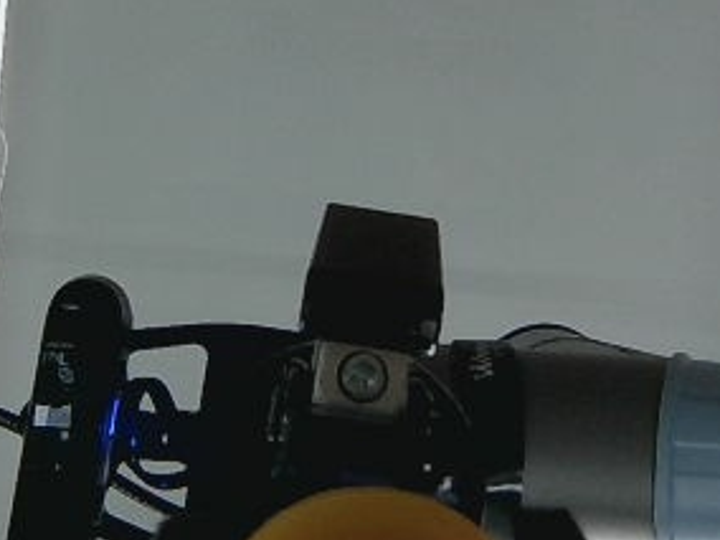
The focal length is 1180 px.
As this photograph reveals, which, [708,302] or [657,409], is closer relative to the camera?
[657,409]

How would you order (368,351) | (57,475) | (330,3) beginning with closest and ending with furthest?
(368,351)
(57,475)
(330,3)

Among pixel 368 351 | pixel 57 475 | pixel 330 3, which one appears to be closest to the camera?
pixel 368 351

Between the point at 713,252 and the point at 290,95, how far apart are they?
92.6 cm

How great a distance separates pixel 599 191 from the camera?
8.078ft

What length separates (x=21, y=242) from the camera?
2433mm

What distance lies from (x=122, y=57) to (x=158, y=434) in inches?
84.12

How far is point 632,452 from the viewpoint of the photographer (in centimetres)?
41.5

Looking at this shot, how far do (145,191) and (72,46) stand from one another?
0.343 m

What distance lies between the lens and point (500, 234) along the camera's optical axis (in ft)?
8.079

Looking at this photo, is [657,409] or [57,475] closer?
[57,475]

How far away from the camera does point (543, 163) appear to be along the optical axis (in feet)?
8.057

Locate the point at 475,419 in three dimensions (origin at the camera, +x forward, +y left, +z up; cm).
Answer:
(40.4, -3.8, -5.0)

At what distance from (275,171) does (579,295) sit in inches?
26.61

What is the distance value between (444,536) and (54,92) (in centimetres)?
238.5

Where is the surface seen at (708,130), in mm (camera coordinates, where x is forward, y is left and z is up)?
(2461, -714, 289)

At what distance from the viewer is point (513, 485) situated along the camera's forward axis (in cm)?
40.6

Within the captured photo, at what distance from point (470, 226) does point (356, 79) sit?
1.265ft

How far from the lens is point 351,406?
0.331 meters

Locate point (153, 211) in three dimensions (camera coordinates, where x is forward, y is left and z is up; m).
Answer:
(2.440, 0.432, 0.121)

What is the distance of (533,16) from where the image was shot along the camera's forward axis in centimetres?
243.8

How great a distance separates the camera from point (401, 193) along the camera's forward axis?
245.3cm

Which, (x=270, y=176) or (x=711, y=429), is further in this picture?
(x=270, y=176)
